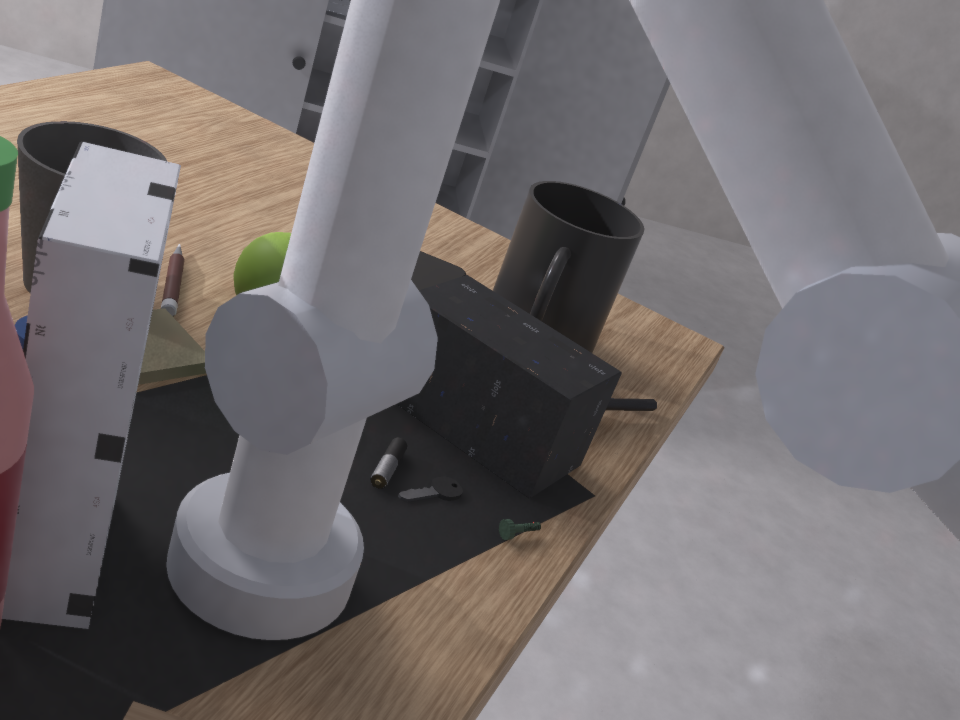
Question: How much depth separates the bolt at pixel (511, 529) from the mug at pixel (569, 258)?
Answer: 0.161 m

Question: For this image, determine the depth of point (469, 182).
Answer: 2.641 m

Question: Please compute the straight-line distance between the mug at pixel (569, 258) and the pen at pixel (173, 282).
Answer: 0.279 m

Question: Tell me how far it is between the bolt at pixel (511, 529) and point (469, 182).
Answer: 2.058 m

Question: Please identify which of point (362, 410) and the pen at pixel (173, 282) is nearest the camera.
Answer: point (362, 410)

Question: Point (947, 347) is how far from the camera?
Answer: 0.330 m

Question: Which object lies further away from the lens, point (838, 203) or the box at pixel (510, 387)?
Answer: the box at pixel (510, 387)

